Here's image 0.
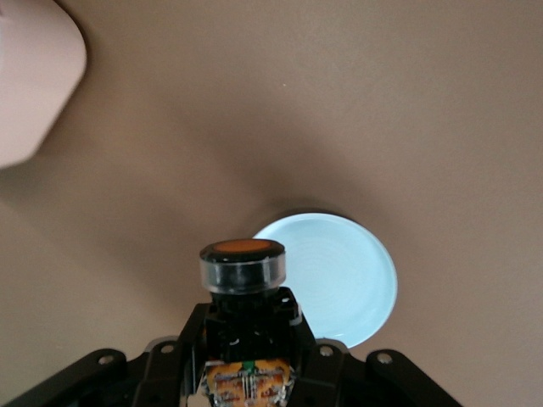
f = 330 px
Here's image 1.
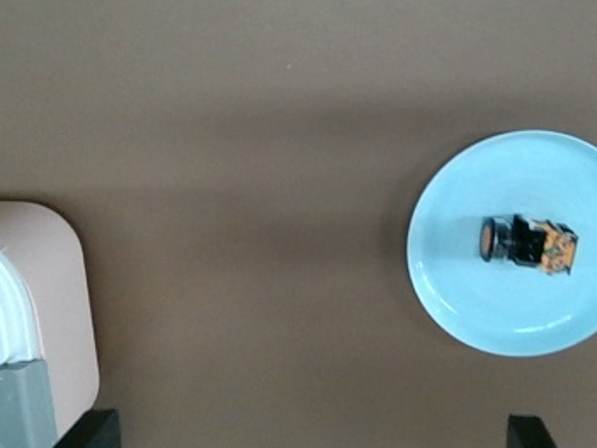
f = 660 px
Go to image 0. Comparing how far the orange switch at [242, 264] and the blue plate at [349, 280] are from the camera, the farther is the blue plate.
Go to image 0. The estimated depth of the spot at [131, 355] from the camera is 47.1 cm.
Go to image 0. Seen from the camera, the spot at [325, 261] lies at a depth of 38.4 cm.
